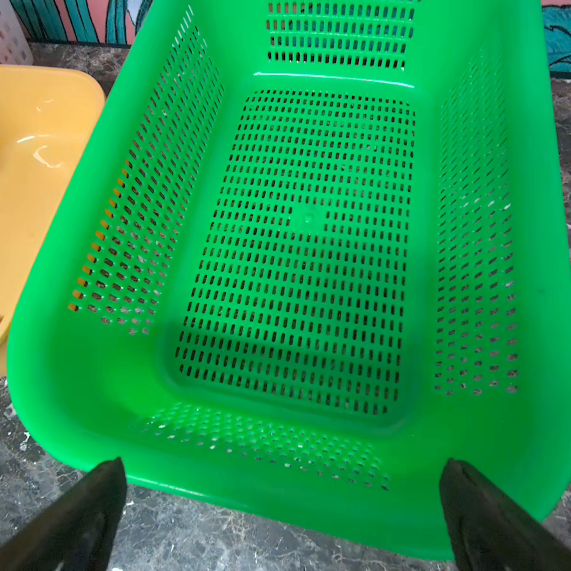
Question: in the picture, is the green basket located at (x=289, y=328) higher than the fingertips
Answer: yes

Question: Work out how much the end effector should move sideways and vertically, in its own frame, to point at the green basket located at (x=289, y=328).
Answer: right: 5 mm, down: 45 mm

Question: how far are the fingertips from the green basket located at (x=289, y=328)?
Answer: 154 mm

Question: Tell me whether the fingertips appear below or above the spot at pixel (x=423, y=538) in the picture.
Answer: above

